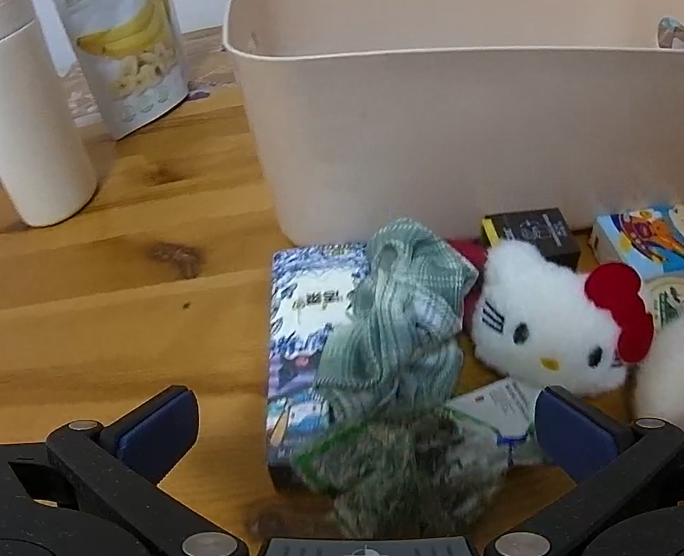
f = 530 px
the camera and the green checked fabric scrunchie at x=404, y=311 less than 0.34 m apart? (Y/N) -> Y
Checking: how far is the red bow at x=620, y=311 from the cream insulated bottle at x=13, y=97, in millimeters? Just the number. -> 333
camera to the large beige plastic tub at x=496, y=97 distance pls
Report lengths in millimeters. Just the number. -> 196
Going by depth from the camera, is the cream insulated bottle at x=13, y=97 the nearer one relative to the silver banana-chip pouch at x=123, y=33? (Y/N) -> Y
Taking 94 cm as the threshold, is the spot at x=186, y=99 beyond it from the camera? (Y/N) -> N
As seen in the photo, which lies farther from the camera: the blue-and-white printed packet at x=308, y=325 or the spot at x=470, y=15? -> spot at x=470, y=15
